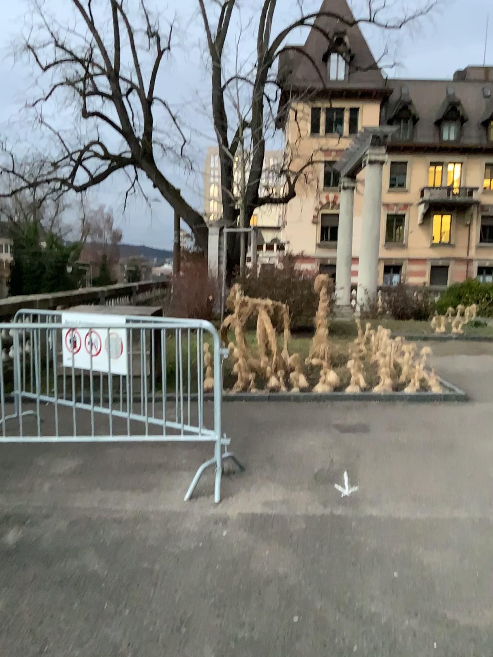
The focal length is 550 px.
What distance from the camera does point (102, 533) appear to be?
3.07 meters

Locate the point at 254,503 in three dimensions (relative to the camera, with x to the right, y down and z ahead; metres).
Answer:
(0.05, 1.15, 3.44)

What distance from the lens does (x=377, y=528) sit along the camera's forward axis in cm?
306

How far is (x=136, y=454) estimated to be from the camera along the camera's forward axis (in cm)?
432

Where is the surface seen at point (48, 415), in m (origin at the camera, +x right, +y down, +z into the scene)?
(-1.59, 0.76, 4.40)

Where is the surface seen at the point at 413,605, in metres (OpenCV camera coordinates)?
(0.73, 1.23, 2.37)

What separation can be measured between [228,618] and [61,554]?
106cm

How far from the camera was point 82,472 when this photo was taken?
3.96 metres

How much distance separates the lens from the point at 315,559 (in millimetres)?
2742

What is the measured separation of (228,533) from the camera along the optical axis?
3.04 meters

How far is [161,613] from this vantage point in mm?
2342

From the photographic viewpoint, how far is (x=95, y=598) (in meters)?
2.47

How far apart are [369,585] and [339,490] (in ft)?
3.53

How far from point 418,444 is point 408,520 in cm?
147

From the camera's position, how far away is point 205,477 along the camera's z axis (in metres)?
3.78
